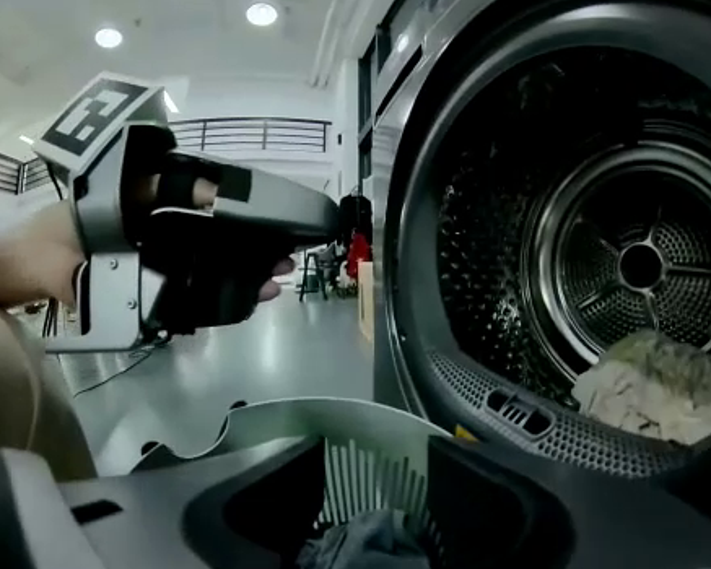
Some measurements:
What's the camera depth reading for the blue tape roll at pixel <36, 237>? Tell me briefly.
I can't spot any blue tape roll.
Can you tell me which is farther away, the point at <311, 225> or the point at <402, 171>? Use a full sentence.
Out of the point at <311, 225> and the point at <402, 171>, the one further from the camera is the point at <402, 171>.
Compute the norm of the vector from the point at <588, 283> to the point at <549, 413>. Use a full sentence.
The distance from the point at <588, 283> to the point at <549, 413> is 46.9 centimeters.
